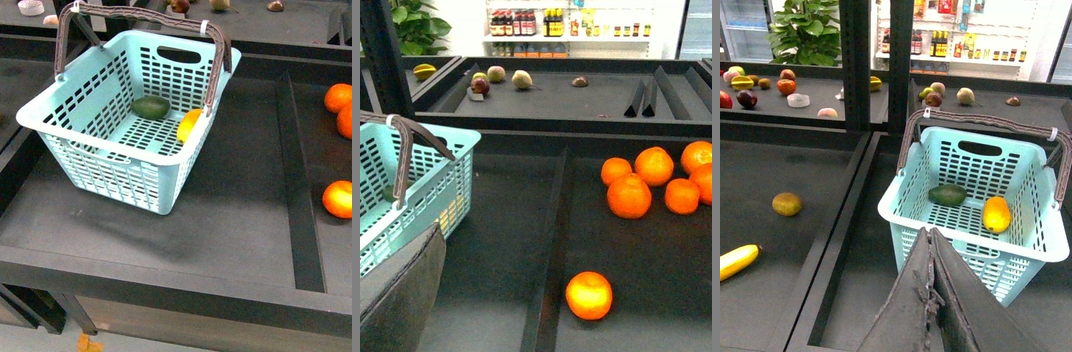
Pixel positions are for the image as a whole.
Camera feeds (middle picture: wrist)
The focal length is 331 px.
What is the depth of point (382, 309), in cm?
6.9
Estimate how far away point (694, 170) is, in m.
0.810
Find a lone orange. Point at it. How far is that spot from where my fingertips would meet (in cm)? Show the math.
Where the fingertips would meet: pixel (572, 231), depth ≈ 10.0 cm
Lone orange: pixel (588, 294), depth ≈ 51.0 cm
Ahead = object depth - fingertip depth = 51.0 - 10.0 = 41.0 cm
Right of the fingertips ≈ 5.6 cm
Down from the fingertips ≈ 19.0 cm
Total distance = sqrt(ahead^2 + right^2 + down^2) = sqrt(41.0^2 + 5.6^2 + 19.0^2) = 45.5 cm
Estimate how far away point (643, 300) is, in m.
0.553
